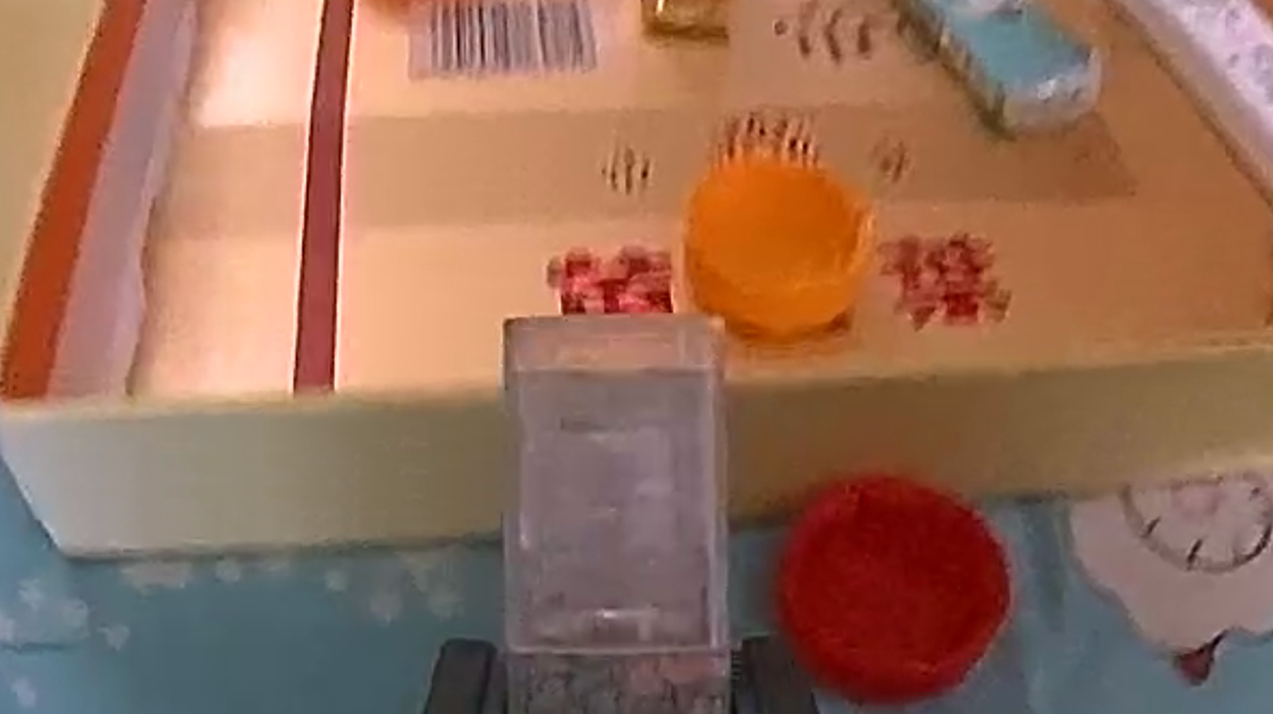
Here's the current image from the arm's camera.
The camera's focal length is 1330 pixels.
Would a gripper entering from the right border of the photo reach the shallow cardboard tray seen at (851, 443) sooner than one entering from the left border?
A. no
B. yes
-> B
If the camera panned left, would the red cap seen at (896, 579)'s distance from the centre of the view grow?
A. no
B. yes
-> B
